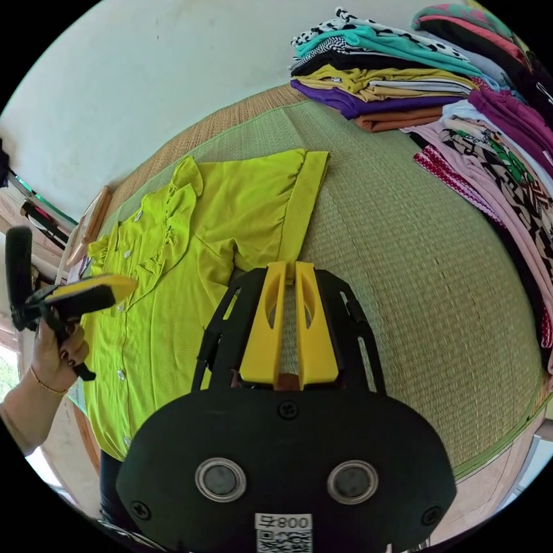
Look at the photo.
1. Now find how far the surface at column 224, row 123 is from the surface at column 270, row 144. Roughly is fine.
roughly 30 cm
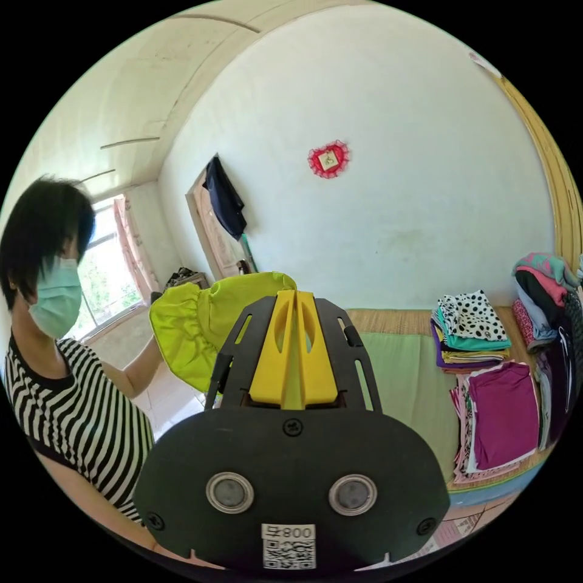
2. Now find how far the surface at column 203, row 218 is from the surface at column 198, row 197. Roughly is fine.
roughly 32 cm
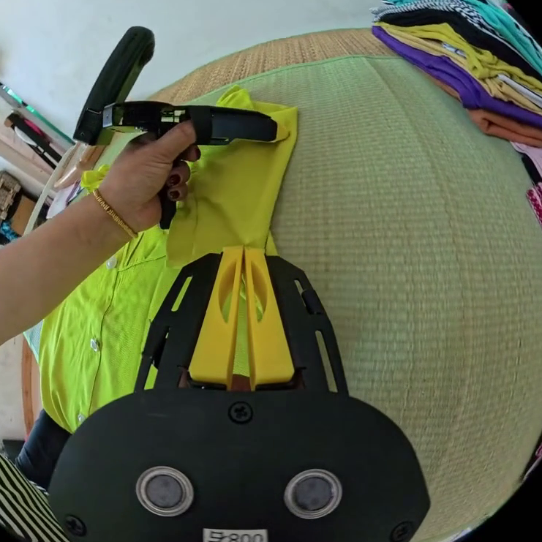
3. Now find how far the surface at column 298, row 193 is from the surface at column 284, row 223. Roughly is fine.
roughly 4 cm
